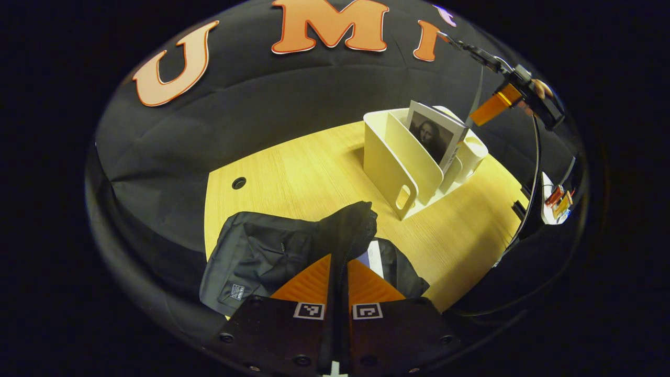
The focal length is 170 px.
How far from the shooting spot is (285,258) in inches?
12.22

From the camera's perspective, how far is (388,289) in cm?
8.3

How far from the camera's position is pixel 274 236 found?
337mm

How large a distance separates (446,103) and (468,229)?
3.006 ft

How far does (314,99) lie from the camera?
50.0cm

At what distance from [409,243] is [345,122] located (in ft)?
1.907

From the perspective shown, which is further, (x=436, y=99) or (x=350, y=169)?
(x=436, y=99)

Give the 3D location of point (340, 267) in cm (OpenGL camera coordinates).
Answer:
(0.6, -6.4, -11.6)

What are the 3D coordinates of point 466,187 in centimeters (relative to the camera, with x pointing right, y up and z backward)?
(47.0, 2.1, -45.2)

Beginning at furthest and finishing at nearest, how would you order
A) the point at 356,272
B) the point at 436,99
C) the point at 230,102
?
the point at 436,99
the point at 230,102
the point at 356,272

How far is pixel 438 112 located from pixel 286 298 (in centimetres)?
45.8

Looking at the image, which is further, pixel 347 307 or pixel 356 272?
pixel 356 272

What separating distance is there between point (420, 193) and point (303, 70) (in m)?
0.552

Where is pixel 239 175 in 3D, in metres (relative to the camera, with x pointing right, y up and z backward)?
(-0.347, 0.073, -0.549)

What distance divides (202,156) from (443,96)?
1.257 metres

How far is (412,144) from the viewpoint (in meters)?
0.388

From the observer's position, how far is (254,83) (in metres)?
0.351

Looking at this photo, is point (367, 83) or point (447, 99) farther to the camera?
point (447, 99)

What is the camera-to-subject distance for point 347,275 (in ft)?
0.345

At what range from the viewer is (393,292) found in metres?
0.079

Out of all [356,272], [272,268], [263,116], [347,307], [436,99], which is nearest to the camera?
[347,307]

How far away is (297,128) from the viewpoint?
590mm

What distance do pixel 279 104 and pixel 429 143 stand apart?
1.565ft
